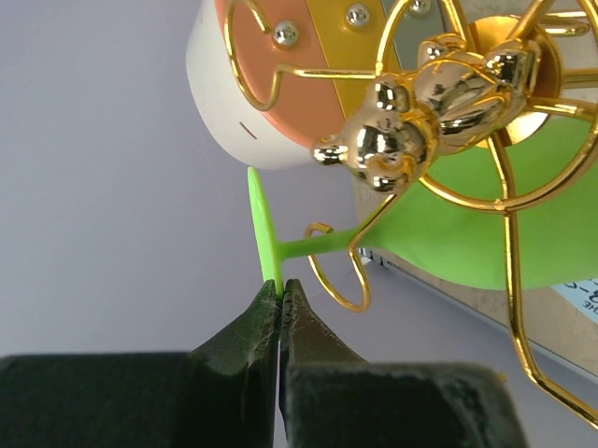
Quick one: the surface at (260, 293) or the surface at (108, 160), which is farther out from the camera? the surface at (108, 160)
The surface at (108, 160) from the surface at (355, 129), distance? 47.8 centimetres
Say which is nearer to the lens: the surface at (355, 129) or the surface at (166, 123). the surface at (355, 129)
